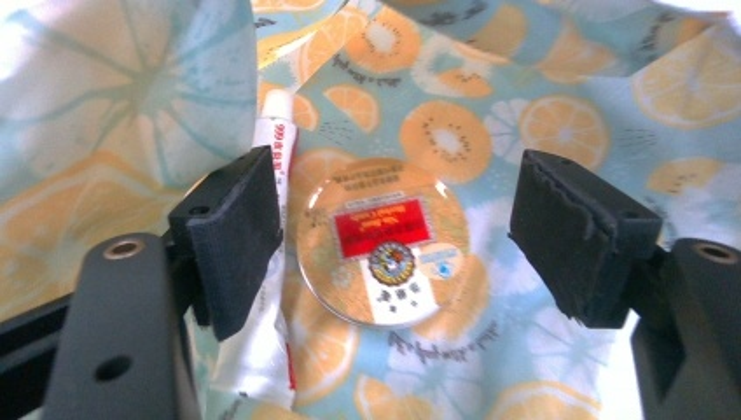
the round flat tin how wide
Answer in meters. around 0.068 meters
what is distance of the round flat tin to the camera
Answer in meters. around 0.150 meters
